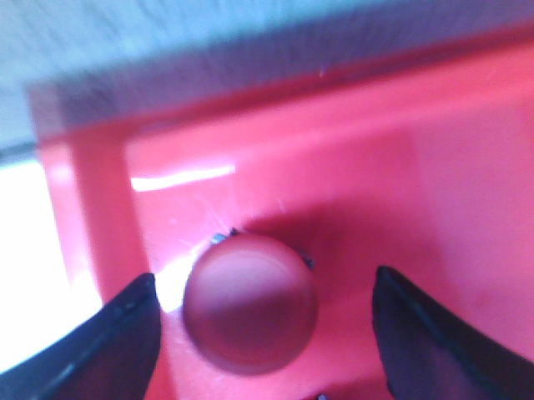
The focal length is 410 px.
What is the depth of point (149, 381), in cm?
10.3
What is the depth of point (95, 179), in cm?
17.3
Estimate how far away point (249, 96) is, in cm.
17.1
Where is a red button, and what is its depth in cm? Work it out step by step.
Pixel: (251, 301)
Edge pixels: (237, 374), (262, 236)
Size in pixels = sqrt((262 - 237)**2 + (374 - 236)**2) = 140 px
Real size ~ 3.9 cm
Distance = focal length * real size / size in pixels = 410 * 3.9 / 140 = 11.4 cm
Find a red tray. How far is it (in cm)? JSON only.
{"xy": [375, 167], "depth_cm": 19.2}
